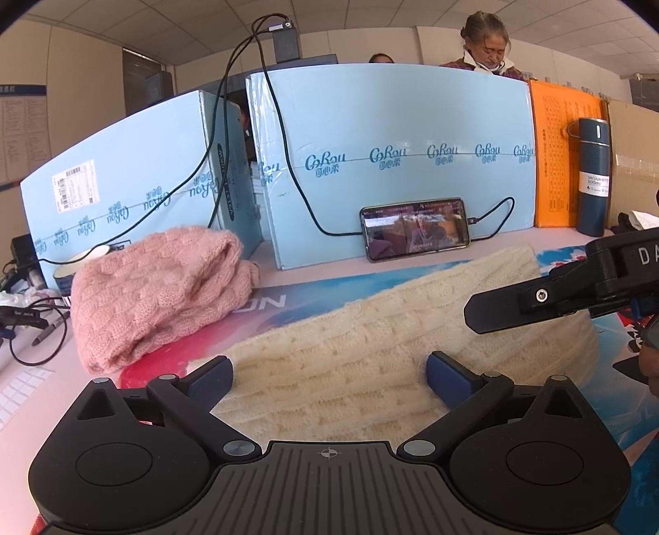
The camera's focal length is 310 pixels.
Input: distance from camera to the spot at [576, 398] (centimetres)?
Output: 6.5
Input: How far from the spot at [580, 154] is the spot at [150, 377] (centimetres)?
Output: 72.7
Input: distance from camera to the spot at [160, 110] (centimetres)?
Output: 33.7
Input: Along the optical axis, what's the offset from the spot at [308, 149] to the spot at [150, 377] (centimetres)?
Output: -14.2
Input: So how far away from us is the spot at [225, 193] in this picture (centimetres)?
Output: 41.9
